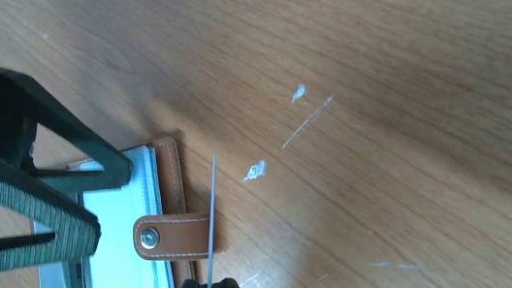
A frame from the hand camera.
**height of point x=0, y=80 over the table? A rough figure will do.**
About 0.07 m

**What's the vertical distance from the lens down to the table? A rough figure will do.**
About 0.15 m

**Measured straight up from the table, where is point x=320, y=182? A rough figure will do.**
About 0.00 m

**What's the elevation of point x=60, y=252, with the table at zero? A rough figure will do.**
About 0.07 m

